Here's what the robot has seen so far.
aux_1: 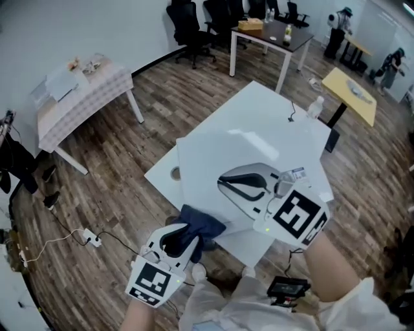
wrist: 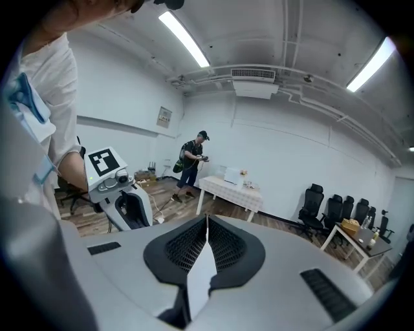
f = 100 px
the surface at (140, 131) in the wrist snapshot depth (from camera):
6.9 ft
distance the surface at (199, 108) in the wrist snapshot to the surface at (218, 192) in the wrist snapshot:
8.5 ft
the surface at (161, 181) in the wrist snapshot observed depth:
9.4 ft
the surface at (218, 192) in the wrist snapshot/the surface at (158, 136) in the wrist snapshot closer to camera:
the surface at (218, 192) in the wrist snapshot
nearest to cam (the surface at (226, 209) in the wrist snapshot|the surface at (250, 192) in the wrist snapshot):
the surface at (250, 192) in the wrist snapshot
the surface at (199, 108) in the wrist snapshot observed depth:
9.1 ft
